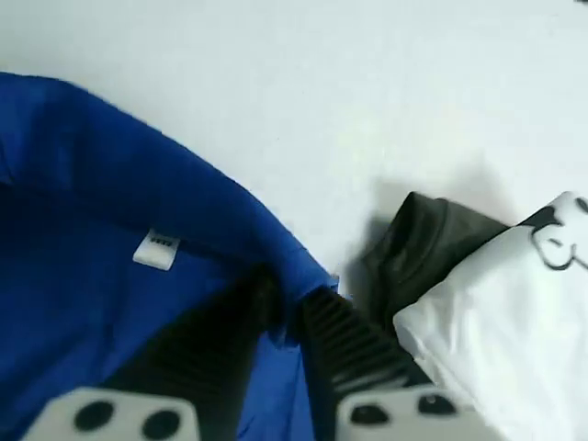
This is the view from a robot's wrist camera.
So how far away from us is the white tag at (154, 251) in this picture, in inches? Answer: 9.2 in
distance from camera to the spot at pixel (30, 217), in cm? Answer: 22.4 cm
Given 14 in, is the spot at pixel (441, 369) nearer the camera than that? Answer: yes
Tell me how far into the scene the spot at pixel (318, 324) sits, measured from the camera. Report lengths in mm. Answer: 109 mm
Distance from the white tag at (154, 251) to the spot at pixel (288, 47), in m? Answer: 0.162 m
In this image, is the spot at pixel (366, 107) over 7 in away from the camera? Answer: yes
